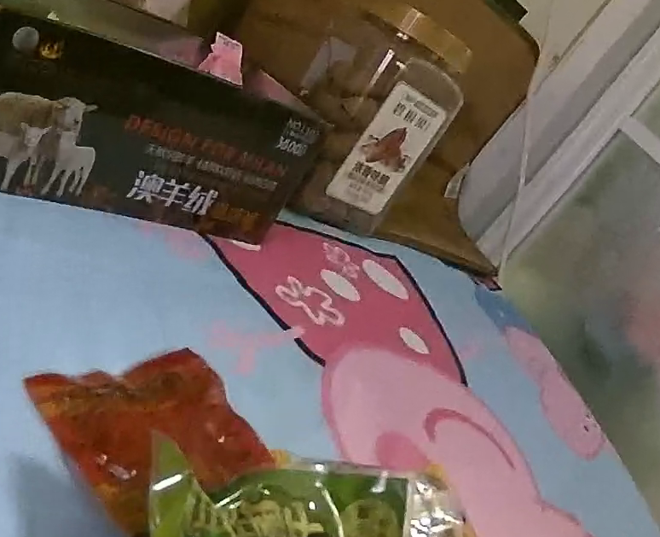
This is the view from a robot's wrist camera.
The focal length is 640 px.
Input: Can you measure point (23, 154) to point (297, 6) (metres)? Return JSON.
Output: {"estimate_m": 0.322}
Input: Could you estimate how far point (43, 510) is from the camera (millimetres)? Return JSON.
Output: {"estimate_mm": 151}
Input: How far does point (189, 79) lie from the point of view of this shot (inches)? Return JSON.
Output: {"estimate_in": 10.9}
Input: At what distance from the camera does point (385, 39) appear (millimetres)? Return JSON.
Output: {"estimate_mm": 419}
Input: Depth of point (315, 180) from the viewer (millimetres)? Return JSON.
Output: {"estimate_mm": 444}
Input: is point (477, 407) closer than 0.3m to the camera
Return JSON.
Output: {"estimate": false}
